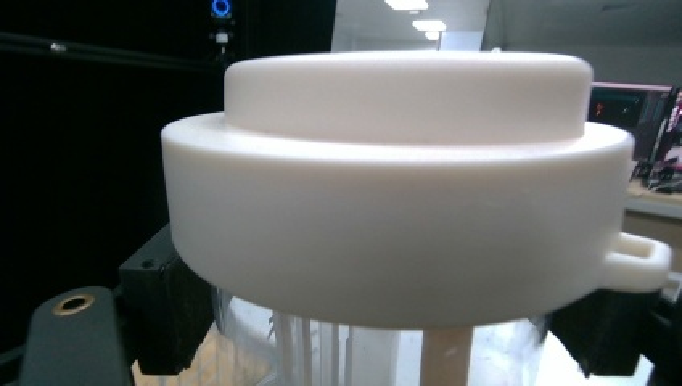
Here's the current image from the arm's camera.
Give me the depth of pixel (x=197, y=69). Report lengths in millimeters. Somewhere near 1271 mm.
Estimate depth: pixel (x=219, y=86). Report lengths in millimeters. Looks like 1407 mm.
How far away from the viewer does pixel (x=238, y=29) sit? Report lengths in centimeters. It's about 136.3 cm away.
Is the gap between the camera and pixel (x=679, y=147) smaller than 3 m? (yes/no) yes
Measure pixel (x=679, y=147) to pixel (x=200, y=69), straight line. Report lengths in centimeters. The distance is about 186.1 cm.
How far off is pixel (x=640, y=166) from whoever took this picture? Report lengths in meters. It's about 1.383 m away.
